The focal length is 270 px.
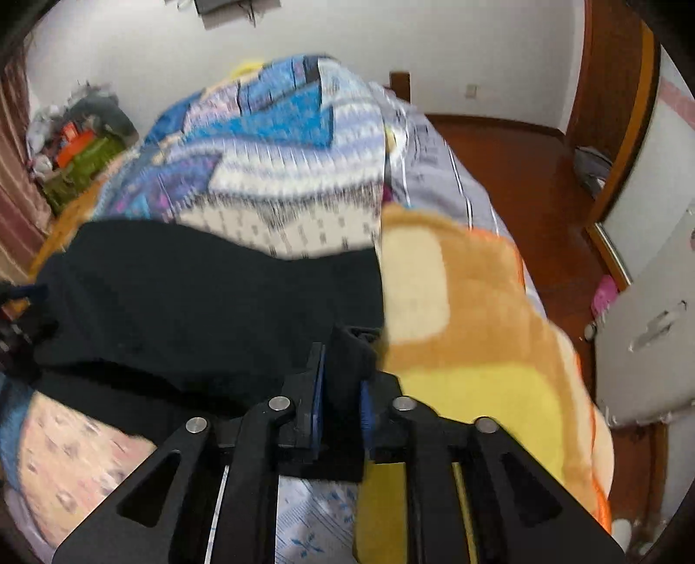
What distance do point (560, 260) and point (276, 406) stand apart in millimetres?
1147

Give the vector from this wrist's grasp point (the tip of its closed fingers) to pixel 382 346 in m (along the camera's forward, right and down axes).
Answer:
(0.045, 0.027, 0.002)

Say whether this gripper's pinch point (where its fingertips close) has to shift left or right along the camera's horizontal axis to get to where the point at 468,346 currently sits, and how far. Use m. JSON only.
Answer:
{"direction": "right", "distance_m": 0.085}

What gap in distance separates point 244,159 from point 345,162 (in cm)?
13.5

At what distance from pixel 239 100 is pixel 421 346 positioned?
0.695m

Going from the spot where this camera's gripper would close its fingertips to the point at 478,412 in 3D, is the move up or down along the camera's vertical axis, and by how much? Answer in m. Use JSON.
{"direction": "down", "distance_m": 0.038}

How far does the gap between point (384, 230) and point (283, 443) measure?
0.641 ft

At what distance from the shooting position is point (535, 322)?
167mm

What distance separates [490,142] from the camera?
1234 millimetres

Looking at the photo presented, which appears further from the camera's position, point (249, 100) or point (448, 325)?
point (249, 100)

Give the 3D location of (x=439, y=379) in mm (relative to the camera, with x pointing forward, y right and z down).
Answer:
(153, 63, 58)

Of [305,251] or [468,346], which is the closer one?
[468,346]

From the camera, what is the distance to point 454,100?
1.220 m

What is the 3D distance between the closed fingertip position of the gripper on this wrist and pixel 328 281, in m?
0.067

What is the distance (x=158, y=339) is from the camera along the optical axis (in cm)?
13.3

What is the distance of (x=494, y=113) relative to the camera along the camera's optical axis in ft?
4.117

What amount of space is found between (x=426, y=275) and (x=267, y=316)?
0.396 ft

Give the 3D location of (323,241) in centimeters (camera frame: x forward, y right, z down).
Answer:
(24.9, -1.5, -4.4)

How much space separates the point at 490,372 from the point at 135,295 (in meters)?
0.244

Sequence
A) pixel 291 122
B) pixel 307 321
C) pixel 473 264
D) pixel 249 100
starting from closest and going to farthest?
pixel 307 321, pixel 473 264, pixel 291 122, pixel 249 100

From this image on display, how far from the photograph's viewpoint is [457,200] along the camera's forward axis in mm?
281

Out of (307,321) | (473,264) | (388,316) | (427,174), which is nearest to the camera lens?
(307,321)

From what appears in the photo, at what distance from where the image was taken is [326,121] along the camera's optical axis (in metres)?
0.375

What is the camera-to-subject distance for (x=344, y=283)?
18.4 cm

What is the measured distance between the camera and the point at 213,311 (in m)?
0.151

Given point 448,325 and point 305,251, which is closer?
point 448,325

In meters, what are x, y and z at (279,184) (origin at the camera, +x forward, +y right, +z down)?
(0.310, -0.074, -0.128)
